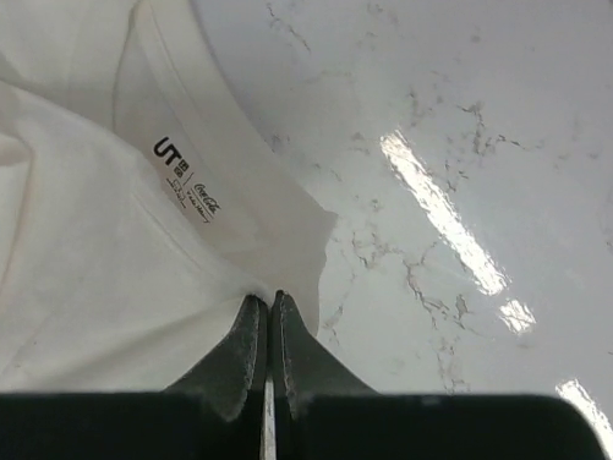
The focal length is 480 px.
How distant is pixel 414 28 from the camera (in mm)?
219

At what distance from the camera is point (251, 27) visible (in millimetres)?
223

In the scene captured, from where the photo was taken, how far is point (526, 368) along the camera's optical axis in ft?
0.845

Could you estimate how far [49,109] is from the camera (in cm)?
22.2

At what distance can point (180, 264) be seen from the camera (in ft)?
0.692

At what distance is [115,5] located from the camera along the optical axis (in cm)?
22.1

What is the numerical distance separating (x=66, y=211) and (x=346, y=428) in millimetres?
231

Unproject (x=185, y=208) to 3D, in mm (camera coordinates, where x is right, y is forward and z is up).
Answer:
(-55, 216, 10)

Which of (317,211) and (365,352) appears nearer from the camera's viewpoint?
(317,211)

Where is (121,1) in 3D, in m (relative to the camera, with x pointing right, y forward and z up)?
(-0.087, 0.221, 0.108)

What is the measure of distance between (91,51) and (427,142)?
0.552ft

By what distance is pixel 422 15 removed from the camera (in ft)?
0.712

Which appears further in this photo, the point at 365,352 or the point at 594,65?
the point at 365,352

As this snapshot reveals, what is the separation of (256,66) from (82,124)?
86mm

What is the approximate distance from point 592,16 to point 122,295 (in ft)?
0.803

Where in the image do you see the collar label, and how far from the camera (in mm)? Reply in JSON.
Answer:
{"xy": [189, 178], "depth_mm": 223}

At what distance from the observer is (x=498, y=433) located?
0.033 metres
